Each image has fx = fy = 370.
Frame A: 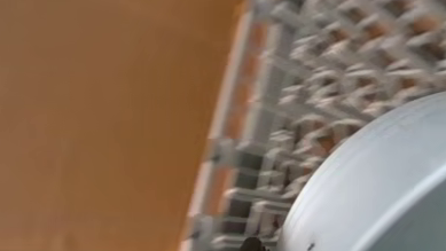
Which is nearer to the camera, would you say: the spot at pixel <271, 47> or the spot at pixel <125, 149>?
spot at pixel <271, 47>
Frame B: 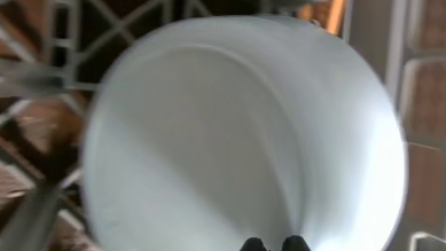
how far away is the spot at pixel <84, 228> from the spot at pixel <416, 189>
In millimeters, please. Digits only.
155
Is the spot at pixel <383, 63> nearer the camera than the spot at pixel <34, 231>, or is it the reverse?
spot at pixel <34, 231>
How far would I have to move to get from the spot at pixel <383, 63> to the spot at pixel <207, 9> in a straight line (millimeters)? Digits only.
93
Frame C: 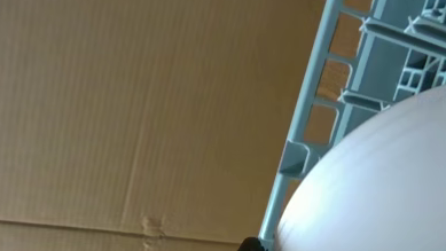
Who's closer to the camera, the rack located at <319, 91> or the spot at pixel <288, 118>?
rack located at <319, 91>
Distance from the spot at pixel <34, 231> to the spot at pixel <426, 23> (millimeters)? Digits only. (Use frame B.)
177
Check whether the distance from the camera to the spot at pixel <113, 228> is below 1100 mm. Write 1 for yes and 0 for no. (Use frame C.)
1
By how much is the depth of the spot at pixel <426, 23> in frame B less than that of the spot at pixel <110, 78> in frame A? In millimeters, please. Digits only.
417
